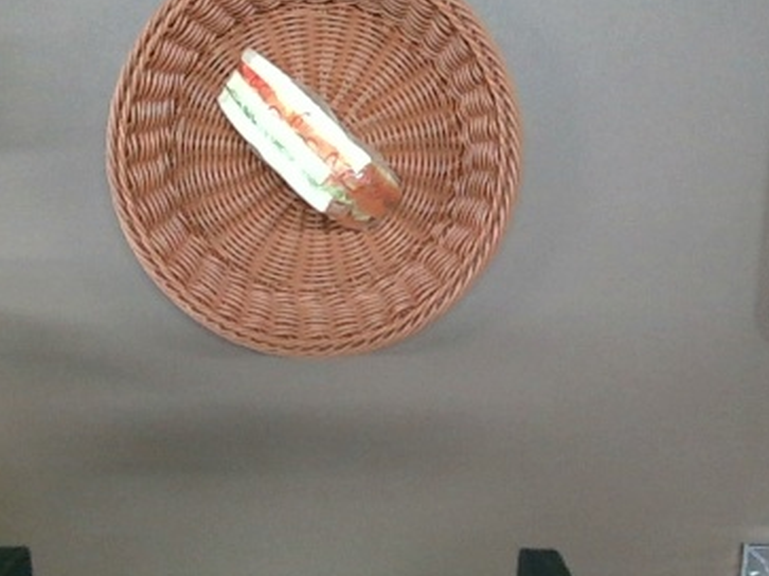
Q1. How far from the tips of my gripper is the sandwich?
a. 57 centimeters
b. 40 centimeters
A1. b.

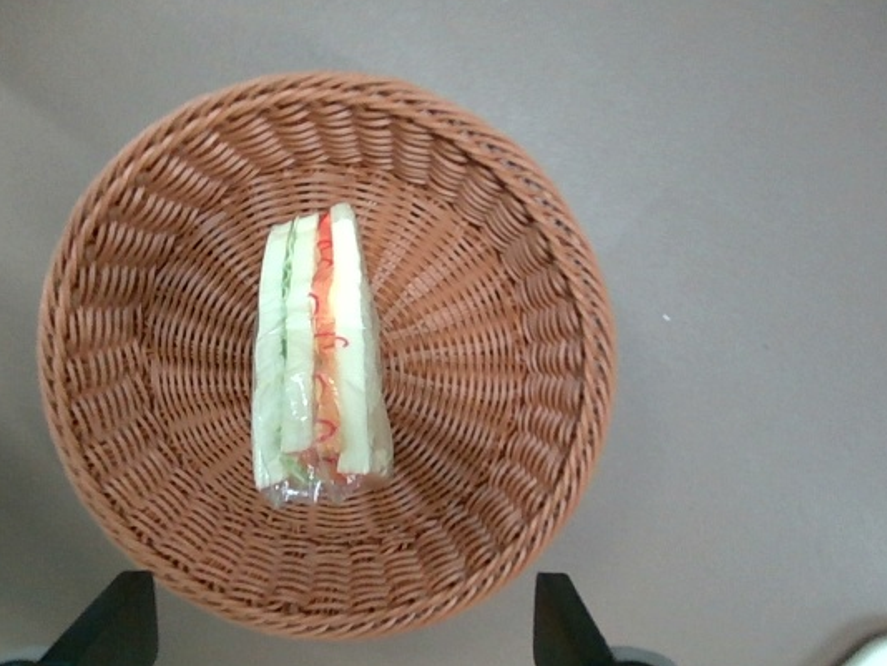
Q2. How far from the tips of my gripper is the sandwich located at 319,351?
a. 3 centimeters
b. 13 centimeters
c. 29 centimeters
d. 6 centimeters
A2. b.

